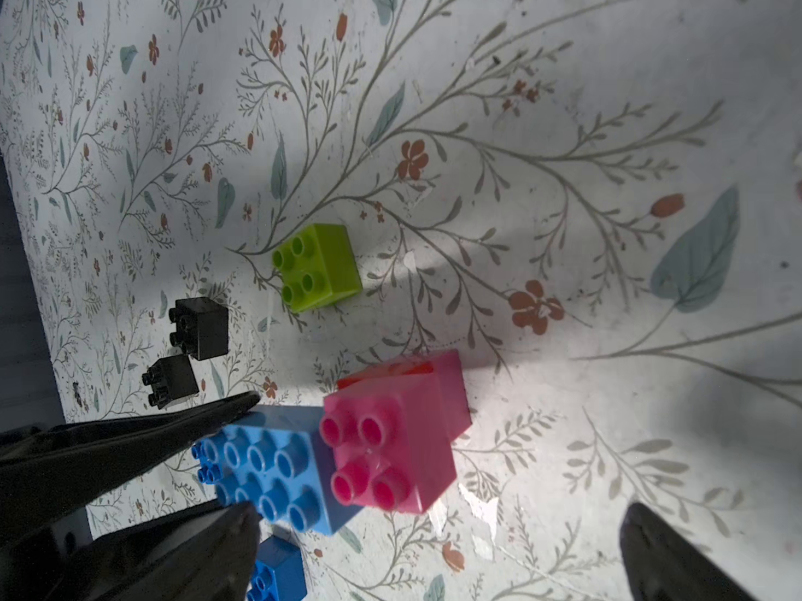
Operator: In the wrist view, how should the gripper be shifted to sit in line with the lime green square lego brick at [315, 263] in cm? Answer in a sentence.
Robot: The alignment correction needed for the lime green square lego brick at [315, 263] in the gripper's own frame is 6.0 centimeters left and 3.2 centimeters up.
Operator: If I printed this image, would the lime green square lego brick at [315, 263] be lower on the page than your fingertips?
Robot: No.
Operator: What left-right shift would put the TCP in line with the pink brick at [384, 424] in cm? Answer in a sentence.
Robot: The lateral move that lines the hand up with the pink brick at [384, 424] is 1.6 centimeters left.
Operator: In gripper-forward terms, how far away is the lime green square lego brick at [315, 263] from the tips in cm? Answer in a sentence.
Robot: The forward offset of the lime green square lego brick at [315, 263] from the gripper's fingertips along the gripper's axis is 9.4 centimeters.
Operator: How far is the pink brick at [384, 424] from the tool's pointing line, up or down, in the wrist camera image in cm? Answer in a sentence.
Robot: For the arm to point straight at the pink brick at [384, 424], its up/down shift in the gripper's own frame is 2.0 centimeters up.
